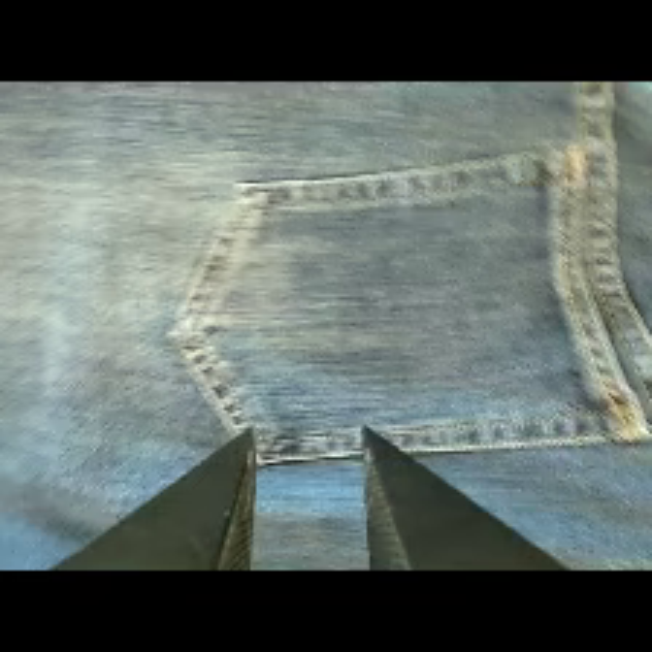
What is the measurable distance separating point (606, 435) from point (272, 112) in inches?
7.55

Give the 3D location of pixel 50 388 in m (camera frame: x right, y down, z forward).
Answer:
(-0.101, 0.012, 0.289)

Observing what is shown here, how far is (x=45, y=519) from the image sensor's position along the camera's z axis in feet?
0.976

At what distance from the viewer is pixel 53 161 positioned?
11.01 inches

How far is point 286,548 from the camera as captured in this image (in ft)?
0.941

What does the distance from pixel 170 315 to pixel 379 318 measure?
8.9 cm

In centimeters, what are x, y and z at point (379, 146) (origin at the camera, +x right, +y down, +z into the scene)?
(3.9, -8.8, 27.3)

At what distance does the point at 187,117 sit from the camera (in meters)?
0.275

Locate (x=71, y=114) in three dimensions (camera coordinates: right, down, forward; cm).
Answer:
(-8.8, -10.2, 27.7)

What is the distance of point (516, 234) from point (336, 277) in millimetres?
76

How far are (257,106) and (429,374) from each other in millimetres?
131

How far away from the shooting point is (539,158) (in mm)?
271

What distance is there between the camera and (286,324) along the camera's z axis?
0.926 feet

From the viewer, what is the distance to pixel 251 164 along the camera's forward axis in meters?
0.276

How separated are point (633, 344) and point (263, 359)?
0.500 feet

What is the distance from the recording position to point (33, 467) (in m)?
0.294

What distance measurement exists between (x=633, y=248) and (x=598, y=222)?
1.8cm

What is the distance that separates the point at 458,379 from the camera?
11.00 inches
